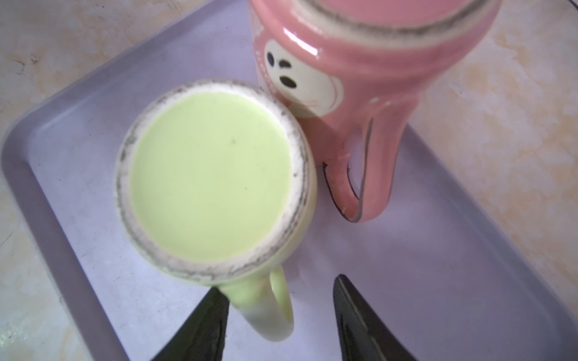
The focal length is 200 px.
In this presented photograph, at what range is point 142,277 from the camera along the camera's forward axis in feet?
0.482

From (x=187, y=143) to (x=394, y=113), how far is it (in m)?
0.074

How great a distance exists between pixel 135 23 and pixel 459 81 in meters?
0.307

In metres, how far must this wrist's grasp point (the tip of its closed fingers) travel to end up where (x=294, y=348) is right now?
0.079

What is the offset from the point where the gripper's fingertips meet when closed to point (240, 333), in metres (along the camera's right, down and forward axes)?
(-0.030, 0.055, 0.047)

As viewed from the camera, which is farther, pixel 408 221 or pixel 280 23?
pixel 408 221

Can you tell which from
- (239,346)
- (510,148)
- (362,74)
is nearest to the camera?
(362,74)

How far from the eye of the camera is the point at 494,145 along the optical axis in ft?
0.583

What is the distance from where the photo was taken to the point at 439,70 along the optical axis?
0.063m

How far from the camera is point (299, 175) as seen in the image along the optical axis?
0.061m

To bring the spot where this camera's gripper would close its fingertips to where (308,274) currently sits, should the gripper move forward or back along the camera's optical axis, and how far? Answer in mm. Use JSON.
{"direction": "forward", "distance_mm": 55}

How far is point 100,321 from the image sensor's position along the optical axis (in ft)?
0.459

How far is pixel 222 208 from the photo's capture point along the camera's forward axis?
0.061 metres

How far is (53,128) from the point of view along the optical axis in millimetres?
165

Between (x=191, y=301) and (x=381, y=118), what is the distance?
162 millimetres

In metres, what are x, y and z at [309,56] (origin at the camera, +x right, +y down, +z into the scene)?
(0.009, -0.034, 0.062)

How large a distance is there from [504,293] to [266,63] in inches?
8.93

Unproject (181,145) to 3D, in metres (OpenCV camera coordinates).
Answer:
(-0.033, -0.009, 0.067)

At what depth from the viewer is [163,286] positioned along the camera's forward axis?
14.6 cm

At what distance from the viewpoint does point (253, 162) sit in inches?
2.52

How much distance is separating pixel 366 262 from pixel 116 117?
22.9 centimetres

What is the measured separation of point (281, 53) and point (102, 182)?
6.76 inches

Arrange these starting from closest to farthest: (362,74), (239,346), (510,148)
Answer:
1. (362,74)
2. (239,346)
3. (510,148)

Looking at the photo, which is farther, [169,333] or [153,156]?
[169,333]

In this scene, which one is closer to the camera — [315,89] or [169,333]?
[315,89]

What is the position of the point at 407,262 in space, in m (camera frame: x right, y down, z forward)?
(0.096, 0.063, 0.154)

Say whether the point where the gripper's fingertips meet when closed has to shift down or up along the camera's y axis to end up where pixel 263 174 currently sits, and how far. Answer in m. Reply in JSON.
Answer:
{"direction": "up", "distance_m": 0.050}
